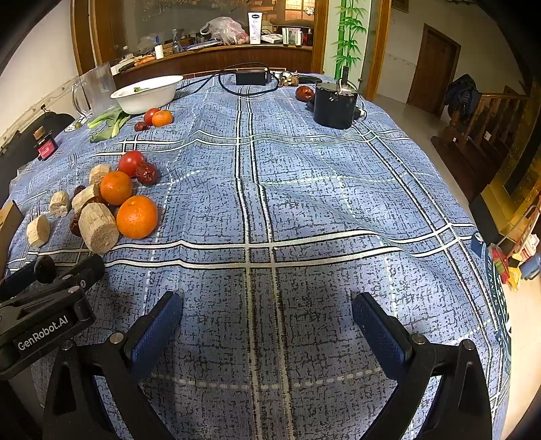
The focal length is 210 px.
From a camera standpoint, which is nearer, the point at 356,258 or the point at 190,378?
the point at 190,378

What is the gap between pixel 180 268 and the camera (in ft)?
0.407

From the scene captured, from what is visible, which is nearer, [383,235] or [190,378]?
[190,378]

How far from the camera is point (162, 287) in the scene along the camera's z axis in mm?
115

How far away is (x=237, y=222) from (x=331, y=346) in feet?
0.333

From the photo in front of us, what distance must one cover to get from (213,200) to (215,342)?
0.104m

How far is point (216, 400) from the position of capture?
0.258 feet

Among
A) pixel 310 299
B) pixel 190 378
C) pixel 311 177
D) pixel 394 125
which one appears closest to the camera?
pixel 190 378

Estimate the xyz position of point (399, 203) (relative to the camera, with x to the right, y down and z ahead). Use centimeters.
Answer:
(11.6, -2.6, 15.5)

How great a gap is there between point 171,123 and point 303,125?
0.178 meters

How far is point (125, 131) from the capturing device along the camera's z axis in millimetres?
264

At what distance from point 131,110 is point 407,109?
168.29 inches

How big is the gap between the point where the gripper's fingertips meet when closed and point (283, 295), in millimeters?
16

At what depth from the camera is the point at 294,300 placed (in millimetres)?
113

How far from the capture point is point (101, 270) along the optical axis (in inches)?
4.59

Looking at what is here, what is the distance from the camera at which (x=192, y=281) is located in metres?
0.120

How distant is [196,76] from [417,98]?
4.354 metres

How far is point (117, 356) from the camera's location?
4.9cm

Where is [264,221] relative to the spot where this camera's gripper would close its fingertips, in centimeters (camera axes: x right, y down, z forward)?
(-0.3, -4.5, 1.2)

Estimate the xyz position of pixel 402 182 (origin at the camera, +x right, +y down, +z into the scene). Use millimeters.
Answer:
(133, -50, 168)

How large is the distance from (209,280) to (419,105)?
4.868 metres

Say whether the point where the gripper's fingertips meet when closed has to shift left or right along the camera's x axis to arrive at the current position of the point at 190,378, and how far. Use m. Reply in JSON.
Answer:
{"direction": "left", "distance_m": 0.042}

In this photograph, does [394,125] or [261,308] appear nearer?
[261,308]

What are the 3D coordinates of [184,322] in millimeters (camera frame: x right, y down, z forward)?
(-47, 51, 104)

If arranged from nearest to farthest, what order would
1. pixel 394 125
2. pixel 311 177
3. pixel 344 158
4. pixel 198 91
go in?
pixel 311 177, pixel 344 158, pixel 394 125, pixel 198 91

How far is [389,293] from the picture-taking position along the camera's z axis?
107mm

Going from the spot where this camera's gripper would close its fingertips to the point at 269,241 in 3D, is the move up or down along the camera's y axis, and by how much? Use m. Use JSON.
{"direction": "up", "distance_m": 0.031}
